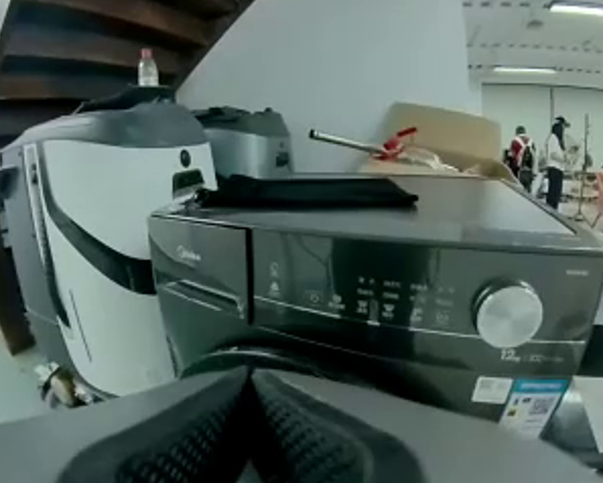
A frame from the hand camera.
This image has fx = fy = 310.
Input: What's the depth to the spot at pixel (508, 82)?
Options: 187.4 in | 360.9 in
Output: 187.4 in
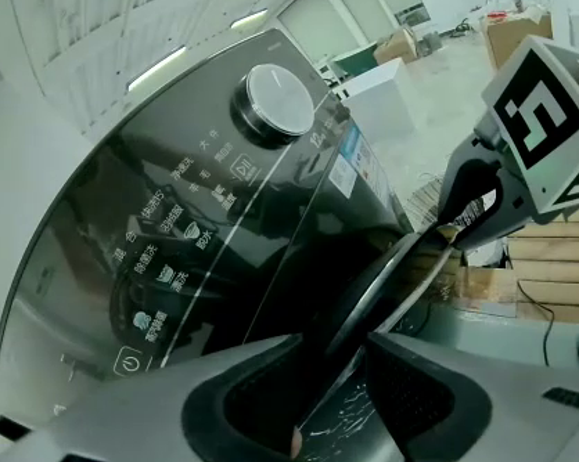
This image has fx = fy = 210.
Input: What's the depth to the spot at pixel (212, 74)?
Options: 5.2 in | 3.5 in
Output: 5.2 in
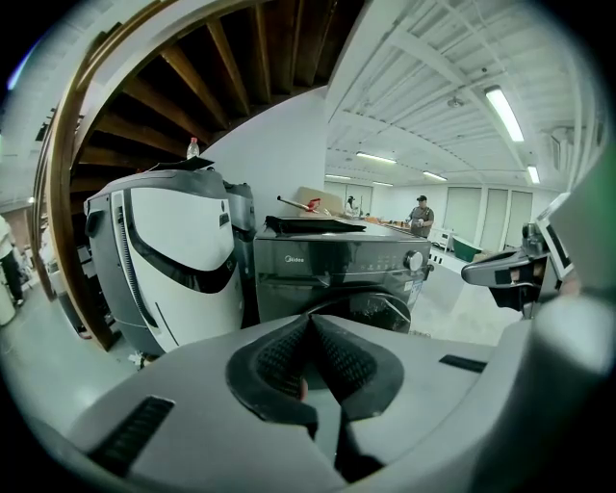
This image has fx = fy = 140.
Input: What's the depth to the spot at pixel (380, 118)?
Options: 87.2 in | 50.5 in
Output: 87.2 in
